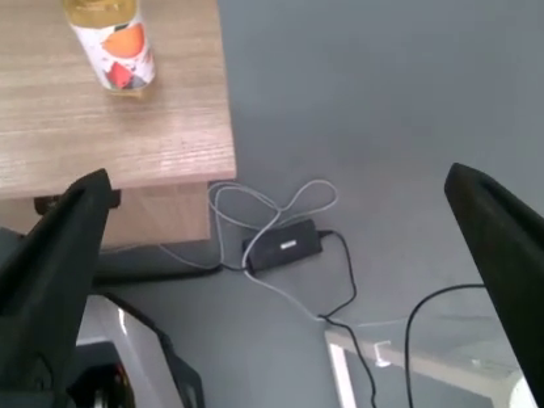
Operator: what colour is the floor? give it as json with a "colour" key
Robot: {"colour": "grey"}
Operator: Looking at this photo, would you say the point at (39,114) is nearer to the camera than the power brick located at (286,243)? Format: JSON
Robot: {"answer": true}
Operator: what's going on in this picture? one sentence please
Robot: a gripper's two dark fingers frame a view down past the corner of a wooden surface with a fruit-labelled drink on it, to a grey floor with a black power adapter and tangled cables.
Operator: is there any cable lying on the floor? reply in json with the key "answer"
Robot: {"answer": "yes"}
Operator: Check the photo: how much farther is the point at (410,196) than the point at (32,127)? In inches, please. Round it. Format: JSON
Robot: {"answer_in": 34}
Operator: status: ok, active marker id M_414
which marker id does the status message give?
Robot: M_414
